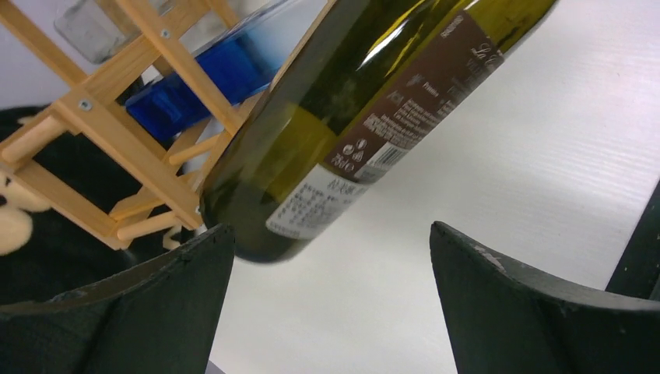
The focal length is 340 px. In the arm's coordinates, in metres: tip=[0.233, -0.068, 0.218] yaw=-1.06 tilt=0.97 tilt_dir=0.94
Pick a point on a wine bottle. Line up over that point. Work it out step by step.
Wine bottle: pixel (366, 102)
Where the gripper would land: (443, 201)
Gap right in the picture ≈ 0.016 m (measured parallel to the ground, though from here the point appears left of the landing spot)
Gap up in the picture ≈ 0.055 m
Picture right, in the arm's axes = (cos(yaw), sin(yaw)) = (cos(-1.06), sin(-1.06)) = (0.489, -0.872)
Picture up, in the arm's axes = (-sin(yaw), cos(yaw)) = (0.872, 0.489)
Move = gap right × picture right + gap up × picture up = 0.016 × (0.489, -0.872) + 0.055 × (0.872, 0.489) = (0.056, 0.013) m
New position = tip + move = (0.233, -0.068) + (0.056, 0.013) = (0.289, -0.055) m
Distance to move = √(0.056² + 0.013²) = 0.057 m
Lined up before the move (within 0.02 m)? 0.057 ≥ 0.02, so no
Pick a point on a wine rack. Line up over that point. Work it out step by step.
Wine rack: pixel (117, 132)
Where the gripper would land: (443, 201)
Gap right in the picture ≈ -0.170 m
Gap up in the picture ≈ 0.055 m
Picture right, in the arm's axes = (cos(yaw), sin(yaw)) = (cos(-1.06), sin(-1.06)) = (0.489, -0.872)
Picture up, in the arm's axes = (-sin(yaw), cos(yaw)) = (0.872, 0.489)
Move = gap right × picture right + gap up × picture up = -0.170 × (0.489, -0.872) + 0.055 × (0.872, 0.489) = (-0.035, 0.175) m
New position = tip + move = (0.233, -0.068) + (-0.035, 0.175) = (0.198, 0.107) m
Distance to move = √((-0.035)² + 0.175²) = 0.178 m
Lined up before the move (within 0.02 m)? 0.178 ≥ 0.02, so no
